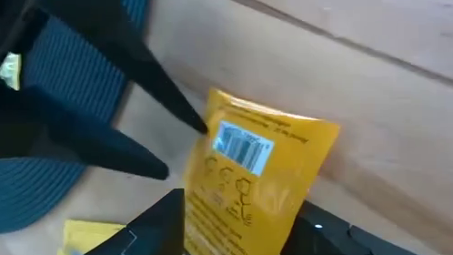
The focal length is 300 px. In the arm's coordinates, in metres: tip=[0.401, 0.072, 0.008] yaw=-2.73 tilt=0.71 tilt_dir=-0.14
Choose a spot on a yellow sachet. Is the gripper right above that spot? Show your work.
Yellow sachet: pixel (256, 158)
Going straight down, the gripper lands at: (233, 204)
Error right in the image ≈ 0.009 m
Error up in the image ≈ 0.017 m
Image right, in the arm's axes = (cos(yaw), sin(yaw)) = (cos(-2.73), sin(-2.73)) = (-0.916, -0.400)
Image up, in the arm's axes = (-sin(yaw), cos(yaw)) = (0.400, -0.916)
Move = error right · image right + error up · image up = 0.009 · (-0.916, -0.400) + 0.017 · (0.400, -0.916) = (-0.001, -0.019) m
New position = tip + move = (0.401, 0.072) + (-0.001, -0.019) = (0.400, 0.053) m
Distance to move = √((-0.001)² + (-0.019)²) = 0.019 m
Lined up (within 0.02 m)? 0.019 < 0.02, so yes
